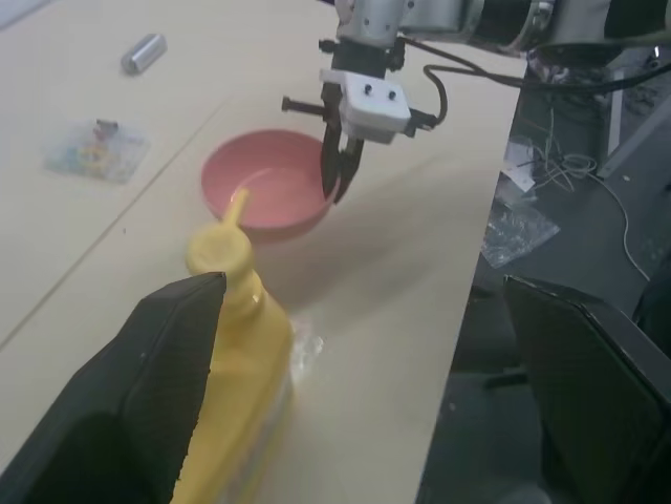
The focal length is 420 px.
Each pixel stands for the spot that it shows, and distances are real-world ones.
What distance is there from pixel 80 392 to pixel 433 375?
33.9 centimetres

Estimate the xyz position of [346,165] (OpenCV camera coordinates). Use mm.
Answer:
(9, -72, 340)

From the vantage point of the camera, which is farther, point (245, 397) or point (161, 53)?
point (161, 53)

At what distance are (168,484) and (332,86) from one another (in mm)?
278

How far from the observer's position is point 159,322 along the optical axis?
0.224ft

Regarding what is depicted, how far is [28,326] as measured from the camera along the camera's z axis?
358mm

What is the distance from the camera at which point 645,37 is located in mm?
286

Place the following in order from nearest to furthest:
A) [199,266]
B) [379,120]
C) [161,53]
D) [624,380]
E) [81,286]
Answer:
[624,380] < [199,266] < [379,120] < [81,286] < [161,53]

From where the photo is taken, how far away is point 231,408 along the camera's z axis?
0.19 meters

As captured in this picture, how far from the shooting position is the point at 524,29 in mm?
307

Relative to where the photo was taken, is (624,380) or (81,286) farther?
(81,286)

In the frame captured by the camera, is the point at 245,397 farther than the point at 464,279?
No

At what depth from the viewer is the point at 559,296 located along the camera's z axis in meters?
0.08

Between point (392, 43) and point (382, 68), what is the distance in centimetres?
1.9

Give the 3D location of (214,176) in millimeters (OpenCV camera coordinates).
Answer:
(-105, -67, 361)

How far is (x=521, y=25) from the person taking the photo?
0.31 metres

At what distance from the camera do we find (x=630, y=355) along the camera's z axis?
0.06 m

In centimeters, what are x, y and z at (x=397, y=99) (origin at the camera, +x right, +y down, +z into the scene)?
(4.3, -10.6, 28.3)

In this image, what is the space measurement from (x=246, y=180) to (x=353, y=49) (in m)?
0.15

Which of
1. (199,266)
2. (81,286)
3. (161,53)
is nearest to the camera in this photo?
(199,266)

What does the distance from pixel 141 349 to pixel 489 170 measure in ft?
1.69

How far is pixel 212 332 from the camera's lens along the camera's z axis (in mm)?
91

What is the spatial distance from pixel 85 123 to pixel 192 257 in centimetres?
47.0
